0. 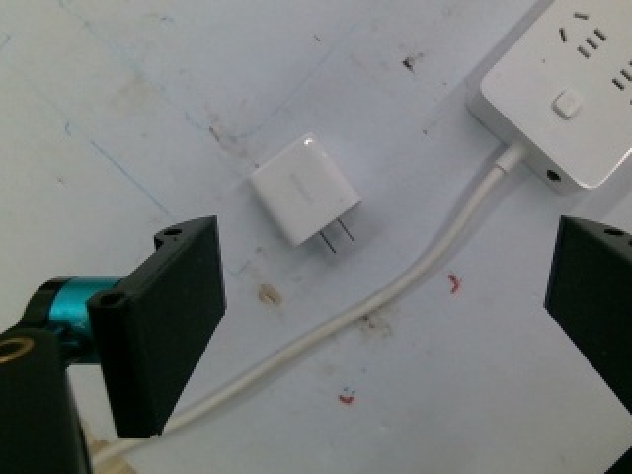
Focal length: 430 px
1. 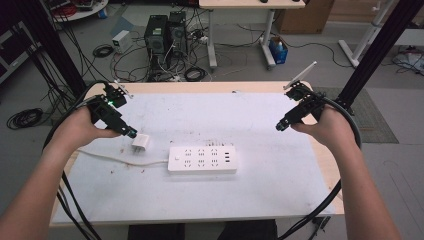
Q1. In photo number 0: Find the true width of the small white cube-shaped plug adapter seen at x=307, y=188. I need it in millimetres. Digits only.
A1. 46

